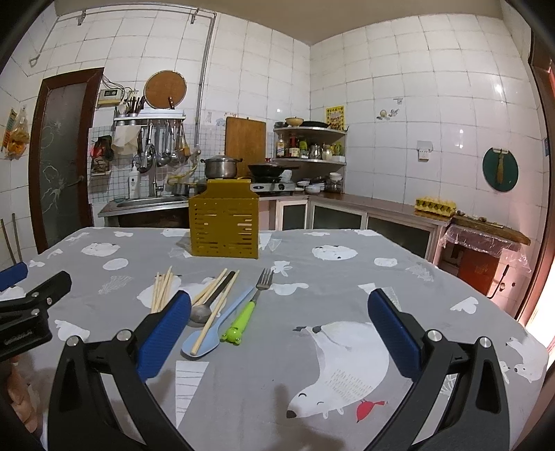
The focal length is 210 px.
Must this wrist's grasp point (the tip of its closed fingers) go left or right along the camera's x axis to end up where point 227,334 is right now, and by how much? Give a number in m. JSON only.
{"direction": "left", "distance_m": 0.059}

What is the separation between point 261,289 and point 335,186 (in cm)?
189.2

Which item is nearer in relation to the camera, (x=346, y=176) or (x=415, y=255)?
(x=415, y=255)

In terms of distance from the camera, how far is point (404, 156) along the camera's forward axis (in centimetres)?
154.3

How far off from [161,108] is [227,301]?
171.5cm

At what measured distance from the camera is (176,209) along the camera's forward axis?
120.1cm

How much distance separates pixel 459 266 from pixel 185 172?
232.3cm

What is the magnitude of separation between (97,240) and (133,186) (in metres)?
1.093

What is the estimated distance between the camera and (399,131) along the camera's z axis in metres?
1.531

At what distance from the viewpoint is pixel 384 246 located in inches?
21.74

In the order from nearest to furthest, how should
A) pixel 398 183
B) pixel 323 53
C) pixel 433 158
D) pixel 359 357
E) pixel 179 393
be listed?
pixel 179 393, pixel 359 357, pixel 433 158, pixel 398 183, pixel 323 53

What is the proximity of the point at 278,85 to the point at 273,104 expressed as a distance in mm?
257

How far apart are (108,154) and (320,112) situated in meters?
2.173

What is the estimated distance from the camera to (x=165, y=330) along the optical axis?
75mm

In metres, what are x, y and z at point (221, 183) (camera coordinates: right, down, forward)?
(-0.135, -0.106, 0.490)

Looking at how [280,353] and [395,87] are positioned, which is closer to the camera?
[280,353]

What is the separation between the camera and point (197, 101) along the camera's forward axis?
1.513 metres

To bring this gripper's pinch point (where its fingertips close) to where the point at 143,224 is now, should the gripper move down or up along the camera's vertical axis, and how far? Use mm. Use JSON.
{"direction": "up", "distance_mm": 55}

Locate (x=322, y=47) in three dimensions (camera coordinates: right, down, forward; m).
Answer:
(0.546, -2.258, 1.916)

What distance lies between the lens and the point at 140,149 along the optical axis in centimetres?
129.6

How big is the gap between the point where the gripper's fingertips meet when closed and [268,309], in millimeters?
172

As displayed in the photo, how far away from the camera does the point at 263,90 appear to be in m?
1.873

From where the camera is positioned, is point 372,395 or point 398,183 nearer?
point 372,395

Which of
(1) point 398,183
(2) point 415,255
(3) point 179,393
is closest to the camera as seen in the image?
(3) point 179,393

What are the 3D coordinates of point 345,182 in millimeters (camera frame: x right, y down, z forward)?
(690, -467, 2088)

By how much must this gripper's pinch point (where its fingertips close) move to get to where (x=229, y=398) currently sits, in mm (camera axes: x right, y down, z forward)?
(-44, 114, 12)

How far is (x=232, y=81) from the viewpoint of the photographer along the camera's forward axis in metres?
1.641
